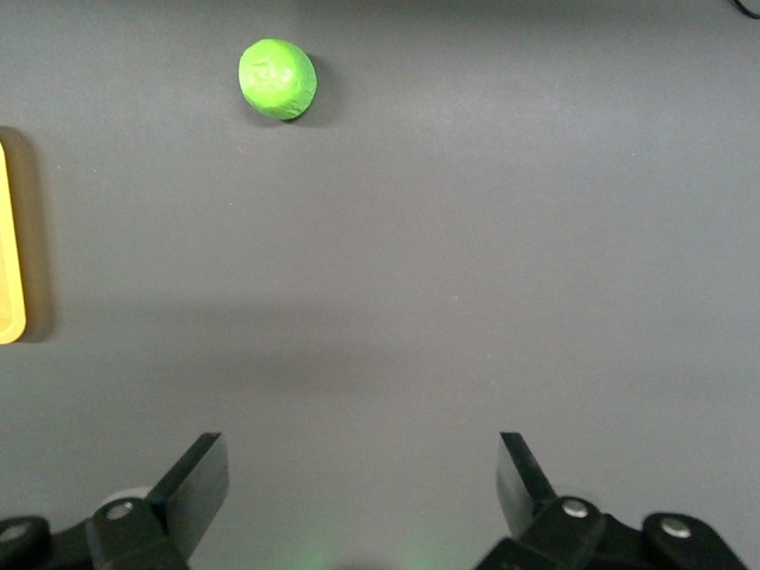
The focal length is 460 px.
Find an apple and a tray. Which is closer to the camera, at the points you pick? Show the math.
Apple: pixel (279, 77), depth ≈ 44.2 cm
Tray: pixel (11, 238), depth ≈ 53.2 cm
Depths: 44.2 < 53.2
Closer: apple
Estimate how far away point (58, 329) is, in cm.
58.2
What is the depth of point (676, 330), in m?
0.567
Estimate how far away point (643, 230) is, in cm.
54.0
